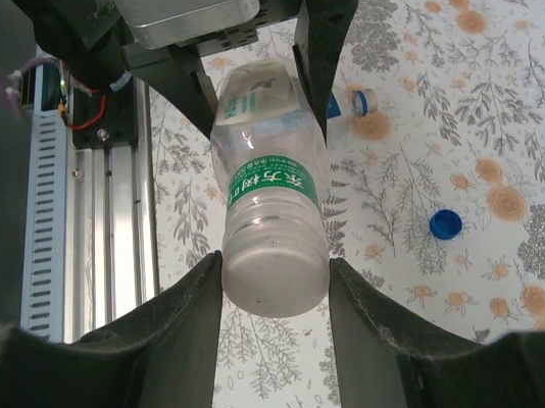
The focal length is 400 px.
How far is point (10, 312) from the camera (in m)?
0.387
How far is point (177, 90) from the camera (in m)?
0.202
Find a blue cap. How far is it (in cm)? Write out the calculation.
Position in the image: (446, 224)
Endpoints: (430, 224), (461, 224)
Size in pixels = 461 - 430 = 31 px
True size: about 3.4 cm
Depth = focal length * true size / size in pixels = 400 * 3.4 / 31 = 43.9 cm
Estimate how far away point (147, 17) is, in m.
0.121
